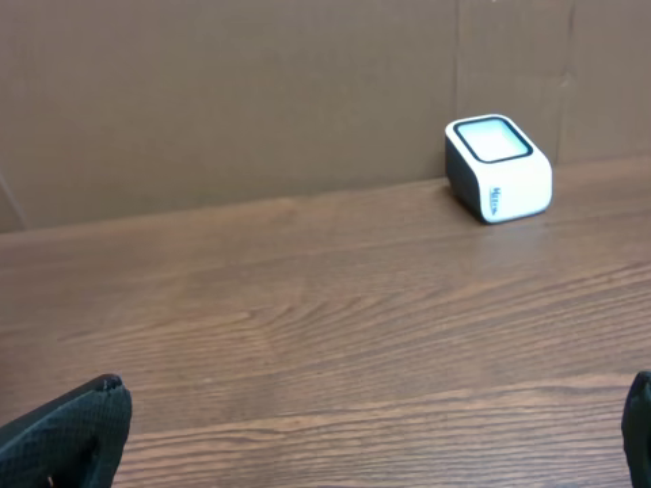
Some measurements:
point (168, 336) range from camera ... 0.396 m
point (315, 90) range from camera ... 0.570 m
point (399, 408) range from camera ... 0.290 m
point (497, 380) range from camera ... 0.297 m
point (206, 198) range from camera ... 0.654 m
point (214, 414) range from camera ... 0.314 m
